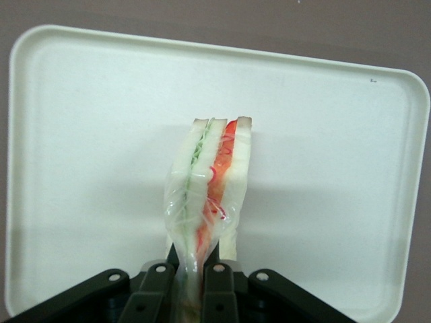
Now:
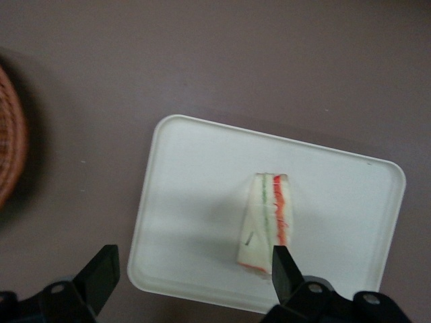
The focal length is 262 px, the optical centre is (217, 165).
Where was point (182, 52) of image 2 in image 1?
out of view
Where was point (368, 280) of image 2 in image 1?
[389, 256]
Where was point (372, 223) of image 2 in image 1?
[386, 170]
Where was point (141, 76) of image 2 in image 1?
out of view
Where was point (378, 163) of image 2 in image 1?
[385, 77]
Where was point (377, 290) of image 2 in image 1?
[403, 268]
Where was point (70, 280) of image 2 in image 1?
on the gripper
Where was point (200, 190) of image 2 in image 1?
[111, 154]
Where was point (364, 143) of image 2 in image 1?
[362, 49]
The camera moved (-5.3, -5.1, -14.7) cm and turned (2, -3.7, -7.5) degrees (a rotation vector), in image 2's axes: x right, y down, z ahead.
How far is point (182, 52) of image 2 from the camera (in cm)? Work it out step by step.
Same point in image 1: out of view, so can't triangulate
Depth ~ 37.9 cm
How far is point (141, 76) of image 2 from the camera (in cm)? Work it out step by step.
Same point in image 1: out of view, so can't triangulate
Depth ~ 37.9 cm
